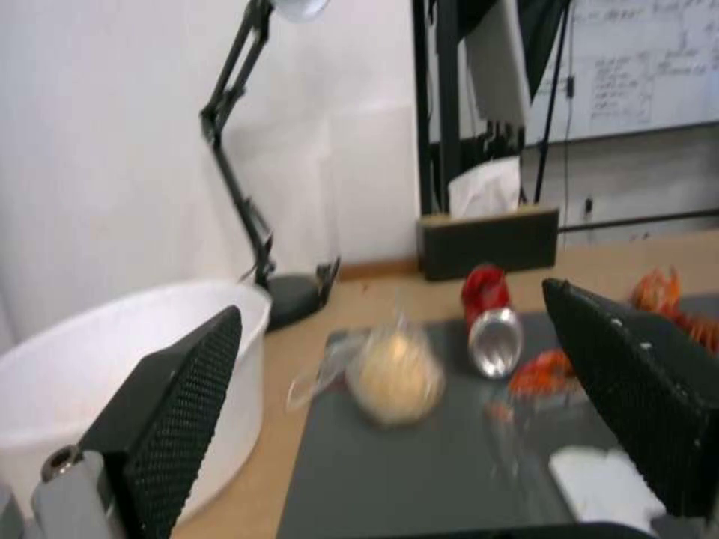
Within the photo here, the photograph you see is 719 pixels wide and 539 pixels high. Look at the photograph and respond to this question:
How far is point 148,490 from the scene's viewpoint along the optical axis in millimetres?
73

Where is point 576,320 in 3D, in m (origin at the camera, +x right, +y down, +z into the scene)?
(0.060, 0.010, 0.099)

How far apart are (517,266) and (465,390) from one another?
1.046ft

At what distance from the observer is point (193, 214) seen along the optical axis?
0.741 meters

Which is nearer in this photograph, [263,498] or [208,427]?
[208,427]

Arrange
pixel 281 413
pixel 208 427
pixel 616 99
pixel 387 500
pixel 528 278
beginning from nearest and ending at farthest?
pixel 208 427 → pixel 387 500 → pixel 281 413 → pixel 528 278 → pixel 616 99

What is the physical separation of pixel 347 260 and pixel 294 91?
255mm

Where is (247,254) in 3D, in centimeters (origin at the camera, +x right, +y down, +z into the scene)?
(-22.8, -2.9, 75.2)

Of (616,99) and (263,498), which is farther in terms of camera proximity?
(616,99)

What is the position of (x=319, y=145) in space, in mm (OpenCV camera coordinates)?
(-74, -182, 692)

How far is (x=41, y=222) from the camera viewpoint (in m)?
0.767

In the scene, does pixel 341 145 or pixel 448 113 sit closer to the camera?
pixel 341 145

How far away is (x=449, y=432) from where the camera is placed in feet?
1.056

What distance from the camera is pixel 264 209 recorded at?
2.386 ft

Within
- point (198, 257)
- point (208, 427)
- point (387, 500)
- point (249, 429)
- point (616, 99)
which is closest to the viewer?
point (208, 427)

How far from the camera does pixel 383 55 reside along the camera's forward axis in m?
0.648

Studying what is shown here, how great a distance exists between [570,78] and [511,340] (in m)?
2.423

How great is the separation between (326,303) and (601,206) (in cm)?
278.2

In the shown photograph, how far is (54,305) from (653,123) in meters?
3.088

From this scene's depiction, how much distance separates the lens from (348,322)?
1.772 feet

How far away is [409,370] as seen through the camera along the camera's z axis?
1.077 feet

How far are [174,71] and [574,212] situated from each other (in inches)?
109.55

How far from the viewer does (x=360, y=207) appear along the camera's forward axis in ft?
2.228
